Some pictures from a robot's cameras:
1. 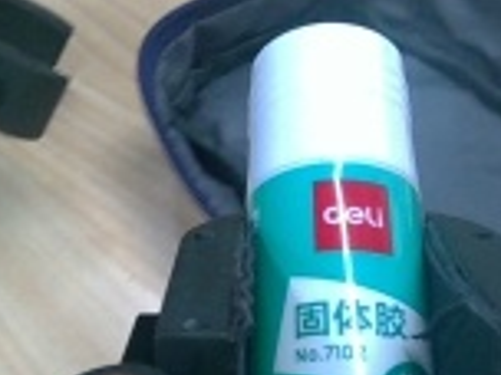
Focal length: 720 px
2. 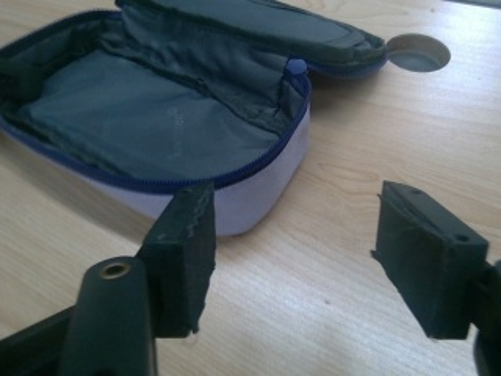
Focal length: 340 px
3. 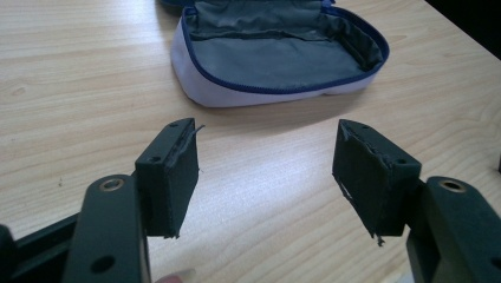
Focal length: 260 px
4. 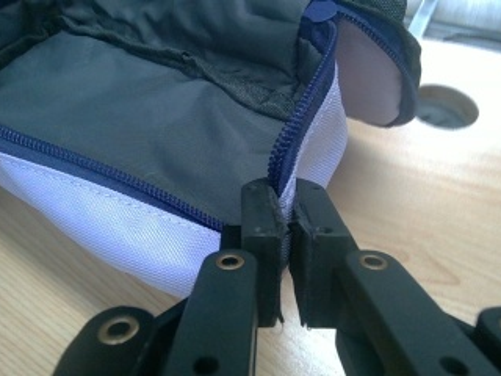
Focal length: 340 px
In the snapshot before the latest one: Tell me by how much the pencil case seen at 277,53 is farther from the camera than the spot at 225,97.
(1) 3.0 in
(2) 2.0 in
1
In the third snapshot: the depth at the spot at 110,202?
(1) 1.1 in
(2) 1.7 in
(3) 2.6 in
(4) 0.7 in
3
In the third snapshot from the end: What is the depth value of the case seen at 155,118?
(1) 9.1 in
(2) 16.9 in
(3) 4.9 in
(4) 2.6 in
1
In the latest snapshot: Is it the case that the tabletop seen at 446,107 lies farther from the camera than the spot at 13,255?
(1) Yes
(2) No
1
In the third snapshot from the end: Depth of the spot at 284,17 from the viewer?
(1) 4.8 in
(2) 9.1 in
2
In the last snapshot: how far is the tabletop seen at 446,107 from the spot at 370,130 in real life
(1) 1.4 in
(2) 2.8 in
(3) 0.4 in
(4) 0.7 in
2
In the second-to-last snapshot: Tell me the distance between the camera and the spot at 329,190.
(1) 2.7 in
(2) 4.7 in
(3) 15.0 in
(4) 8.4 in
4
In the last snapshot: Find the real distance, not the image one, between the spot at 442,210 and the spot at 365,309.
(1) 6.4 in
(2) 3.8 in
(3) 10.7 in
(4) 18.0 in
1
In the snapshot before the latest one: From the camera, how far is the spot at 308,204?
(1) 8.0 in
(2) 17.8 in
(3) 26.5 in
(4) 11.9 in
1
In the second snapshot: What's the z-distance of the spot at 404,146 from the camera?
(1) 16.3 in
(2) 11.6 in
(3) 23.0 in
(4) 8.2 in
4
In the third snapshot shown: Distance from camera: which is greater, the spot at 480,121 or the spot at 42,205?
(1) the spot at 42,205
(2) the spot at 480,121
2
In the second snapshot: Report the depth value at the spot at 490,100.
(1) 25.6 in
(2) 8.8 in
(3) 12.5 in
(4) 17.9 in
2
